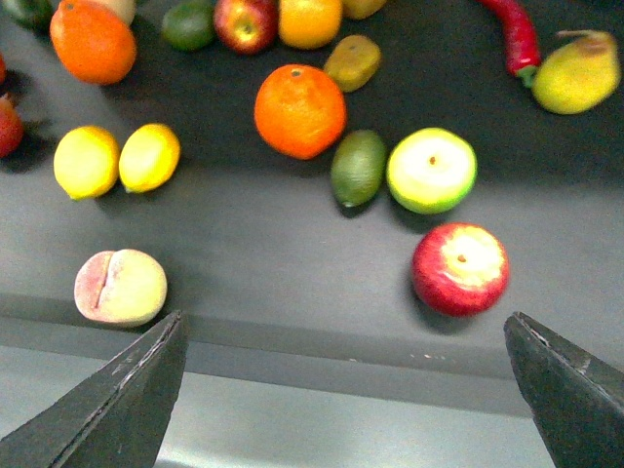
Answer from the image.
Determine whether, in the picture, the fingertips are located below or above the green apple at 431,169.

below

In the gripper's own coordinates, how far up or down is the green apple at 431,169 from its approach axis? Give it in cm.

5.8 centimetres down

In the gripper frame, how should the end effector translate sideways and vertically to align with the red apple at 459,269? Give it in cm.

11.5 centimetres to the right / 11.6 centimetres down

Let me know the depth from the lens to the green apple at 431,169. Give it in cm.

36.8 centimetres

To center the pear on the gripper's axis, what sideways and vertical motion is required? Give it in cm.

26.5 centimetres to the right / 1.9 centimetres up

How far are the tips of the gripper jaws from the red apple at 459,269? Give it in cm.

25.3 centimetres

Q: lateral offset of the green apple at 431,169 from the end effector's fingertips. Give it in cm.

10.4 centimetres to the right

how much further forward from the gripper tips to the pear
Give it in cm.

35.6 centimetres

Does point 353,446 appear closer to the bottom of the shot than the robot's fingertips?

yes

